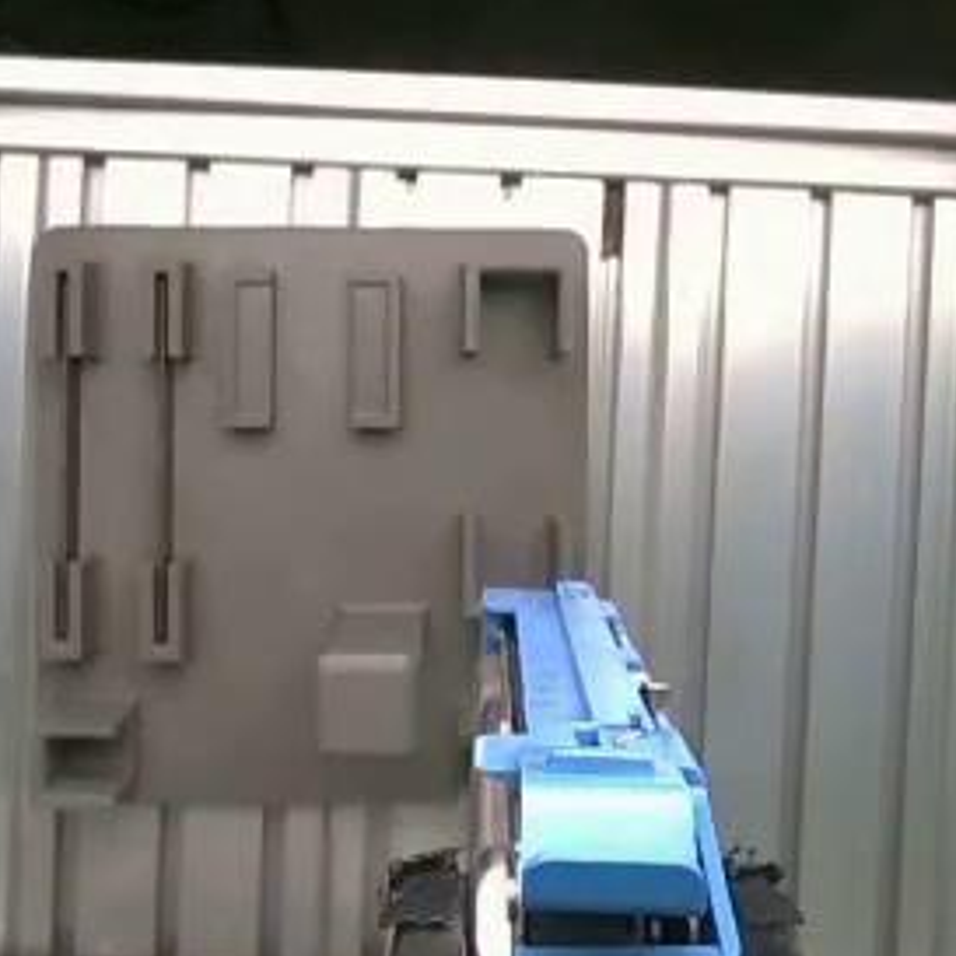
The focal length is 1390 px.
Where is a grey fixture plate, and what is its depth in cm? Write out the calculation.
Pixel: (316, 551)
Opposite edges: (299, 807), (304, 229)
Size in pixels = √((304 - 299)² + (807 - 229)²) = 578 px
Actual size ≈ 21.8 cm
Distance = focal length · actual size / size in pixels = 1390 · 21.8 / 578 = 52.4 cm
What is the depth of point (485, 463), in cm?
52.2
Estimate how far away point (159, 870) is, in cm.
52.9
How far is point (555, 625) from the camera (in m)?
0.229
